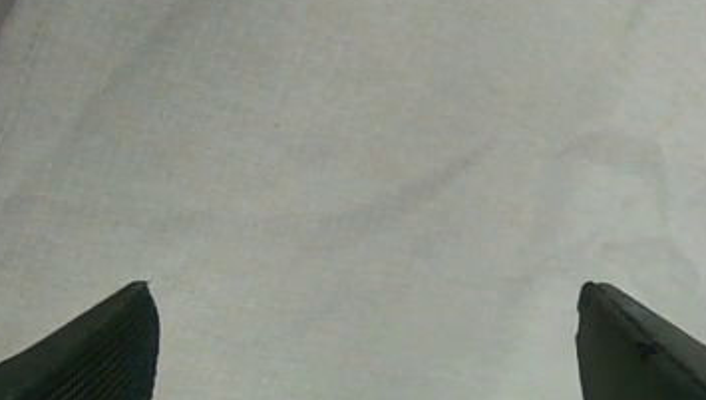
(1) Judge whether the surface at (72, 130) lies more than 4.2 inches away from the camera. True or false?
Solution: true
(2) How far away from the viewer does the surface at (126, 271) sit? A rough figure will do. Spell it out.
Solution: ten inches
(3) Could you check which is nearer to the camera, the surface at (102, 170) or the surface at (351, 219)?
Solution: the surface at (102, 170)
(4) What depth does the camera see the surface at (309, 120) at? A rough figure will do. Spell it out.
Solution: eleven inches
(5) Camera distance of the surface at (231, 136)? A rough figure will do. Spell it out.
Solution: ten inches
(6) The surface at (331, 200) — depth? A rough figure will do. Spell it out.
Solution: eleven inches
